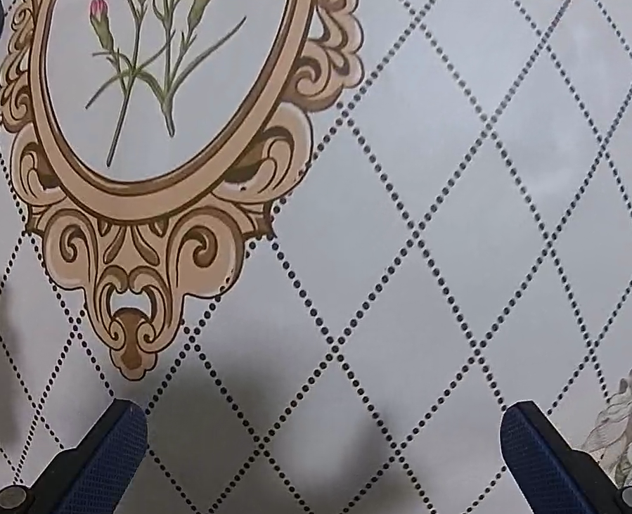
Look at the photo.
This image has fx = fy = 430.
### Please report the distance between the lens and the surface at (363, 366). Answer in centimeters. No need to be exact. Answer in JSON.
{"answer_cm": 19}

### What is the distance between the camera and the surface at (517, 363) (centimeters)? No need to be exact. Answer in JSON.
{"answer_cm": 19}

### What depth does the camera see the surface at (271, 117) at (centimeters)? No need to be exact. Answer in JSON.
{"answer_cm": 19}

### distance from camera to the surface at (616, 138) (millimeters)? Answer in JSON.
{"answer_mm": 181}

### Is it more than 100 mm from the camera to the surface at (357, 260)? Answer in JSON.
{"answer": true}

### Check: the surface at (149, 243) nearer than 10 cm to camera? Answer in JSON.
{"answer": false}

